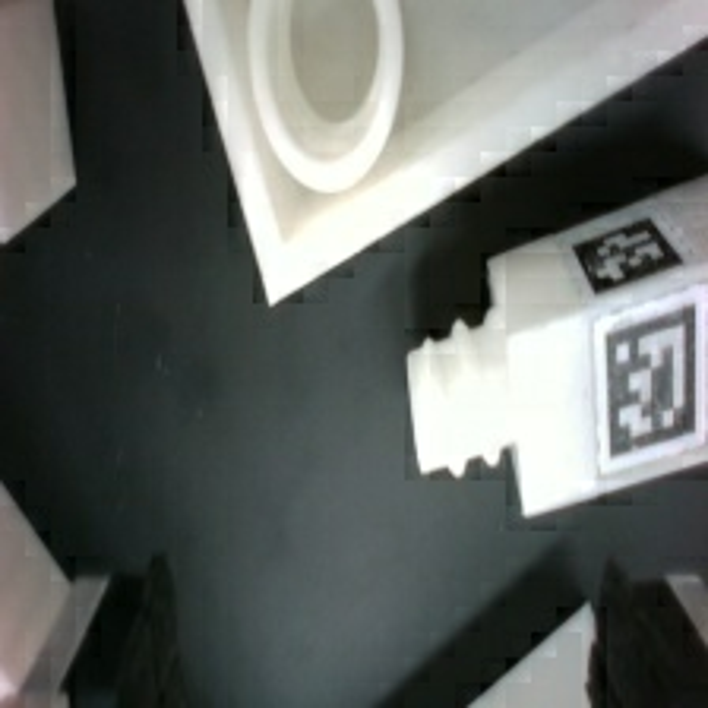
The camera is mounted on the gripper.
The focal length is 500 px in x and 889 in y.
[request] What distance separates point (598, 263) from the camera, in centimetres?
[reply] 12.8 cm
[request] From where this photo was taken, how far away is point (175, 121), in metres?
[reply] 0.143 m
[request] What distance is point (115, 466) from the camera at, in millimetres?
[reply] 173 mm
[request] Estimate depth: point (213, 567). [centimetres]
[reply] 18.1 cm
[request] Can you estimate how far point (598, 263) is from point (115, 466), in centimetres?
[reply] 15.6 cm
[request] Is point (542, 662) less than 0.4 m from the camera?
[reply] yes
